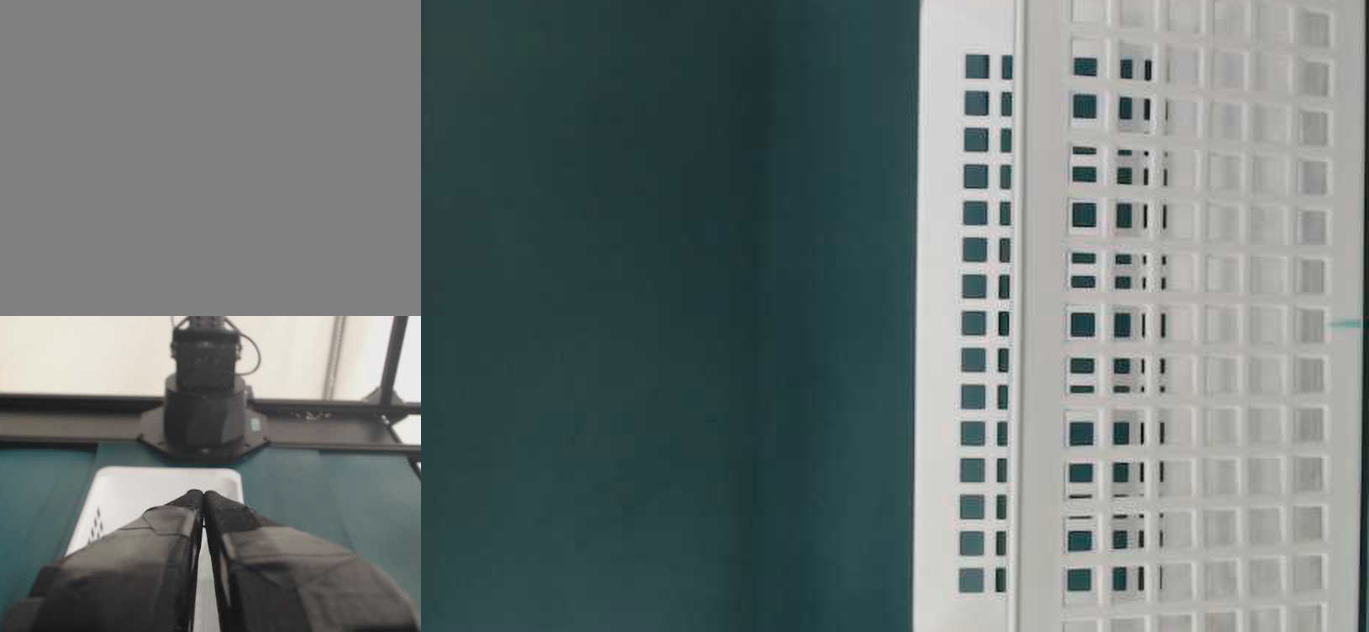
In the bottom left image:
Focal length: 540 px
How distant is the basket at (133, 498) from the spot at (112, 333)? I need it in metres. 0.886 m.
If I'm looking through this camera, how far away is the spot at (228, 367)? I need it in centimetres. 70.5 cm.
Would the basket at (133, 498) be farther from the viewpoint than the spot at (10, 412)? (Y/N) N.
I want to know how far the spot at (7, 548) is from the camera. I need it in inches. 23.1 in.
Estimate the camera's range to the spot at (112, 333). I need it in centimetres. 131.8 cm.
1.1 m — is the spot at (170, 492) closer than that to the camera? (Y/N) Y.
